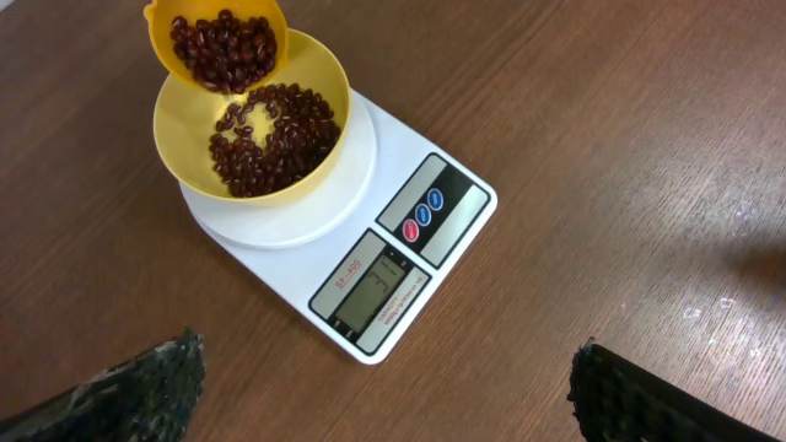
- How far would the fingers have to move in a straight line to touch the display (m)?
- 0.178 meters
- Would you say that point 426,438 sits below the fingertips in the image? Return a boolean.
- true
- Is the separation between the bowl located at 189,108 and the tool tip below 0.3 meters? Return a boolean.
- true
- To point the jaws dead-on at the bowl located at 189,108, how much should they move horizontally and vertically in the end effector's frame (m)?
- 0.134 meters left and 0.024 meters up
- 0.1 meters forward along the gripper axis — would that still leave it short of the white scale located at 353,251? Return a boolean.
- true
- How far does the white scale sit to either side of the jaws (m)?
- 0.028 meters left
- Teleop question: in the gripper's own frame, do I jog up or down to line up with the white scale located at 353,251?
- down
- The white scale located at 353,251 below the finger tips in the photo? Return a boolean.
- false
